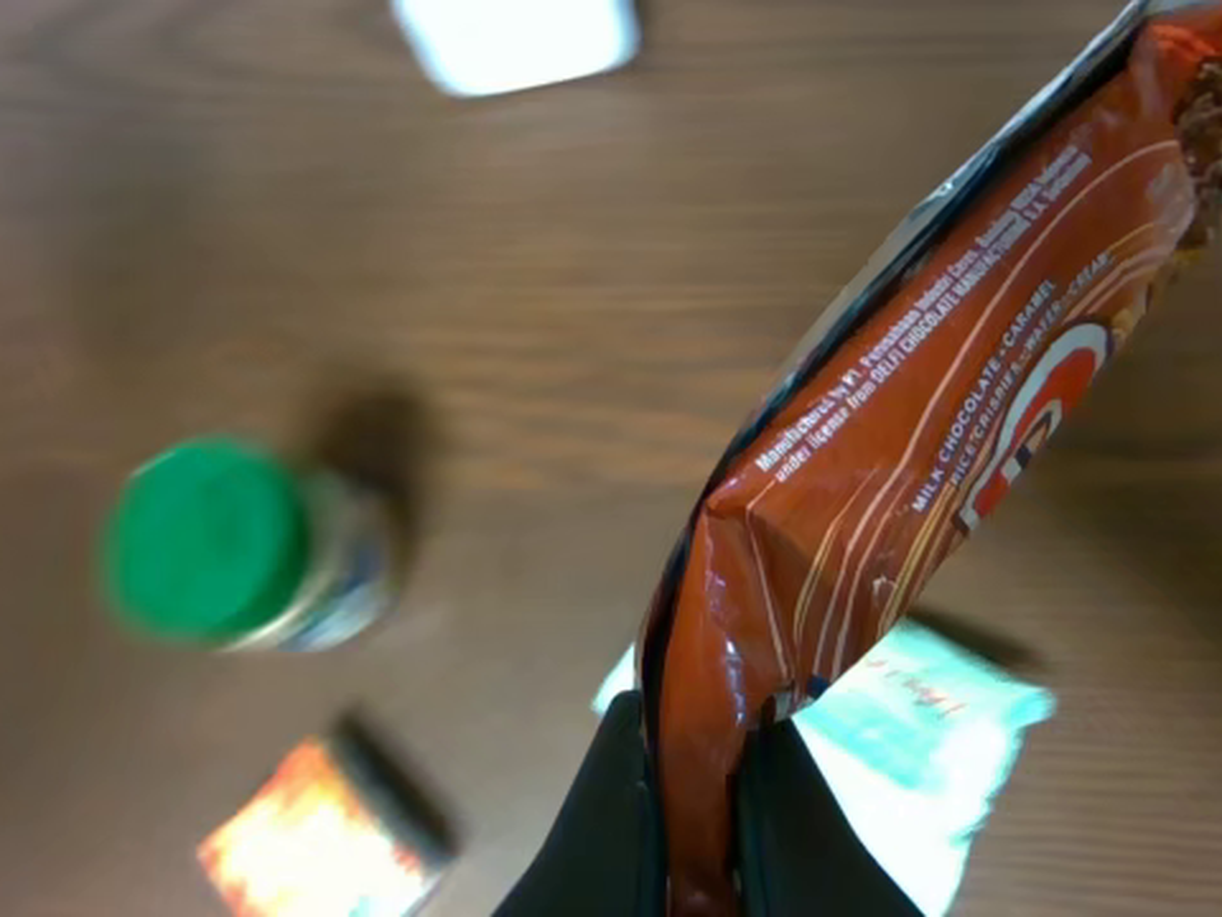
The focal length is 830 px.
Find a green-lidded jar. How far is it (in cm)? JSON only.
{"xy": [245, 551], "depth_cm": 26.2}
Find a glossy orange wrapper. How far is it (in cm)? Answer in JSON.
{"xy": [971, 334], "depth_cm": 8.9}
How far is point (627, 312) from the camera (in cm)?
35.5
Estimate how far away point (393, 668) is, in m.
0.331
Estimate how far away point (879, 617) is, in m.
0.093
